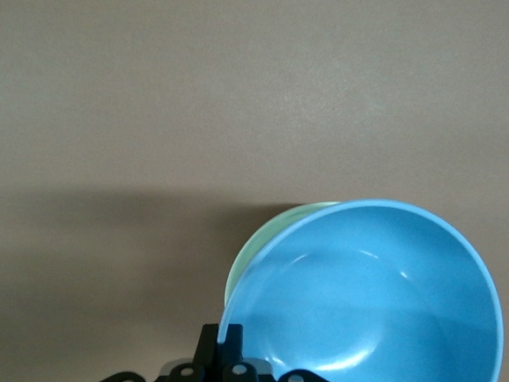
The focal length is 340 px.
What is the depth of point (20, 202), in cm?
25.7
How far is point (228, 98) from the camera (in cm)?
24.5
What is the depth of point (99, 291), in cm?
27.4
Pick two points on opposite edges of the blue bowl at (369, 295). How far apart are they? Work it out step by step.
Real span ≈ 11.6 cm
Opposite edges: (252, 259), (502, 347)
Apparent span = √((502 - 252)² + (347 - 259)²) = 265 px
